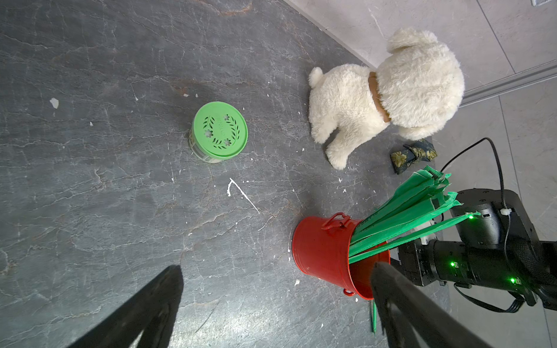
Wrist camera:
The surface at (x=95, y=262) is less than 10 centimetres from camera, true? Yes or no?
no

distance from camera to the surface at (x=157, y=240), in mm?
approximately 235 millimetres

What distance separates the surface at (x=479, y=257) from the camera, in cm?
approximately 28.3 centimetres

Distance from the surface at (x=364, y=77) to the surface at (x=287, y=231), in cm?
approximately 27.3 centimetres

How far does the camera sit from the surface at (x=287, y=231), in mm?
approximately 335 millimetres

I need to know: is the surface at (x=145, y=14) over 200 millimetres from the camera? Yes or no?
yes

